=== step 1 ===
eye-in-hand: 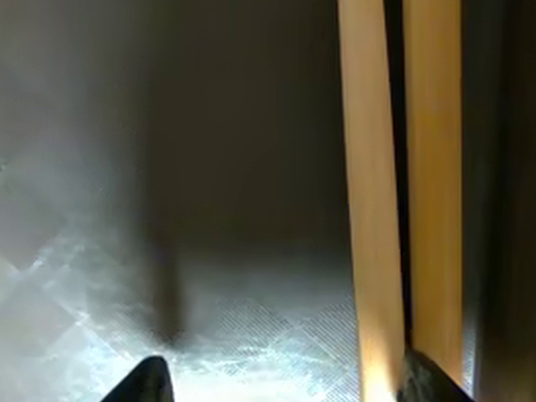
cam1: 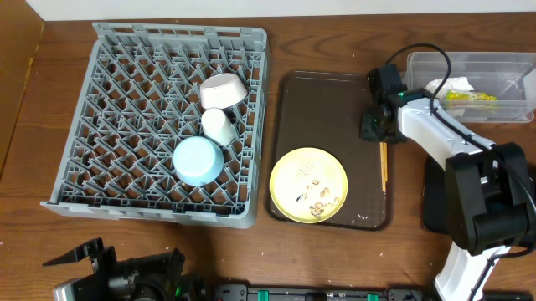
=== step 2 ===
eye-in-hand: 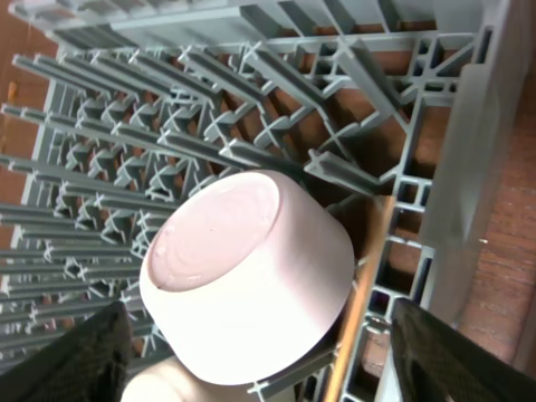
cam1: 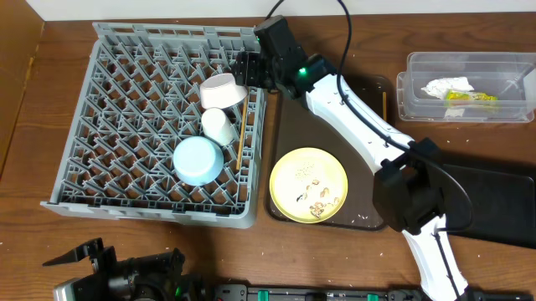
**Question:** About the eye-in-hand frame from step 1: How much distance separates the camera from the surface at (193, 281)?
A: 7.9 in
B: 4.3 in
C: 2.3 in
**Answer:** B

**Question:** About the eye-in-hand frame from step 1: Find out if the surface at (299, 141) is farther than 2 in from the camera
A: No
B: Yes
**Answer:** B

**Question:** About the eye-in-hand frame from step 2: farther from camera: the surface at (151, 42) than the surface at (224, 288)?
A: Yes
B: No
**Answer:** A

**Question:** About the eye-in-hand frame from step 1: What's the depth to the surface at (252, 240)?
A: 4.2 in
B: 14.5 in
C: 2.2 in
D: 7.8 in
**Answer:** A

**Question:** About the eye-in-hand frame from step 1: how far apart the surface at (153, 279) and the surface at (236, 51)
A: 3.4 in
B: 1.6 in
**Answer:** B

